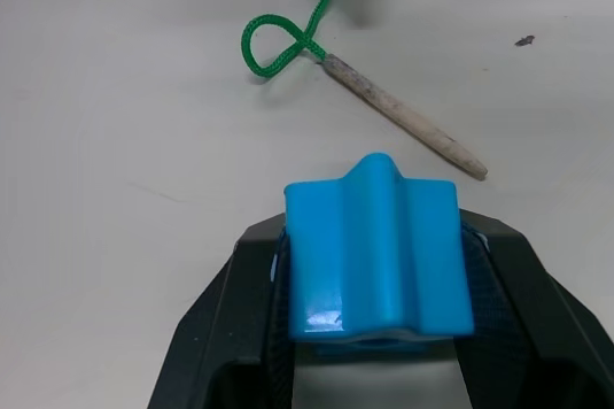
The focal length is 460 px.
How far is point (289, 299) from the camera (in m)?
0.075
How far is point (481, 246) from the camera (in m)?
0.075
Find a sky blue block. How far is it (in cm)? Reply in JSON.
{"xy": [374, 232], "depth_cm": 7.2}
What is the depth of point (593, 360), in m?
0.058
